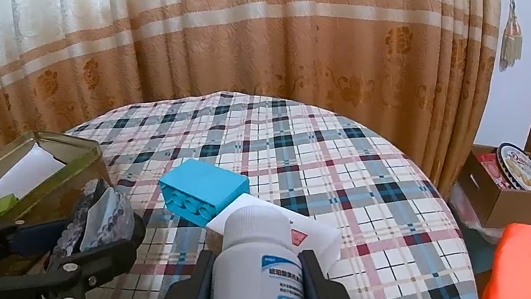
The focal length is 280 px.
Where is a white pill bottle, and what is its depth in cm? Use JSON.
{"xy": [257, 296], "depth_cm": 8.5}
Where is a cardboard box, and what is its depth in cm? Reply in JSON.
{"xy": [477, 184], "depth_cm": 66.5}
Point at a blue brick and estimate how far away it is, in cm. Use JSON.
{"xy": [196, 190], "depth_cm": 20.0}
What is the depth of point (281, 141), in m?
0.30
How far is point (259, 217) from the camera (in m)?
0.11
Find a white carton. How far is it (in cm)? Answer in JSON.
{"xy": [314, 236], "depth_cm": 15.6}
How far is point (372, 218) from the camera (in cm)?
19.2
